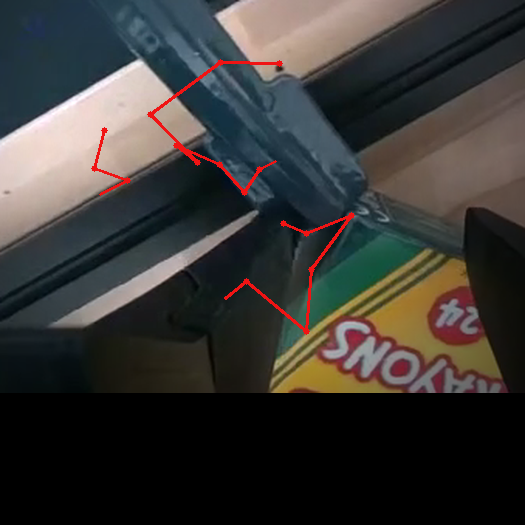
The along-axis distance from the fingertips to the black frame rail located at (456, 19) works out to 1.7 cm.
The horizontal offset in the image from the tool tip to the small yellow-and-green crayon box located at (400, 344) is 0.7 cm right.
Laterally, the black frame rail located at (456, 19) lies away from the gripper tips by 1.7 cm right.
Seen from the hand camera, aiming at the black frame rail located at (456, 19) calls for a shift up.
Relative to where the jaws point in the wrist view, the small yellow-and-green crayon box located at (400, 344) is 3.4 cm down.
